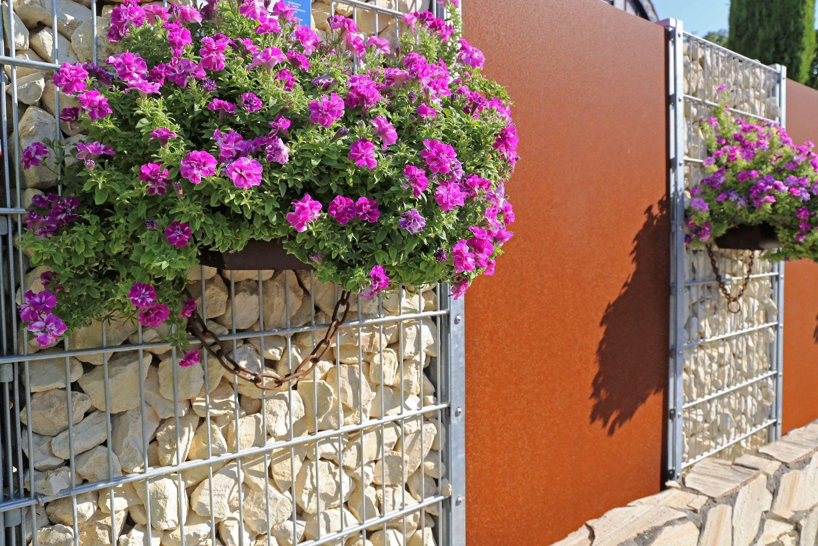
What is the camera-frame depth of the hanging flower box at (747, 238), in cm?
344.7
